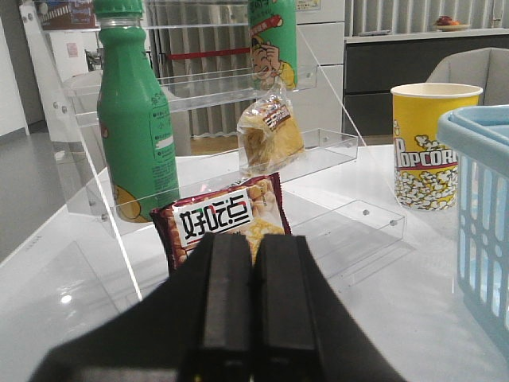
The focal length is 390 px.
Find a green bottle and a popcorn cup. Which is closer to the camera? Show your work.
Green bottle: pixel (136, 119), depth ~ 35.0 cm
Popcorn cup: pixel (429, 146), depth ~ 54.9 cm
Depths: 35.0 < 54.9
Answer: green bottle
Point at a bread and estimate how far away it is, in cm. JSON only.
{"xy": [270, 135], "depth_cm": 45.2}
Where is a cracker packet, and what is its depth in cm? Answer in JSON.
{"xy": [227, 219], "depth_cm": 37.3}
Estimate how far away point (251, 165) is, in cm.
48.9
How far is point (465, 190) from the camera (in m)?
0.36
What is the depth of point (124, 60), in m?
0.34
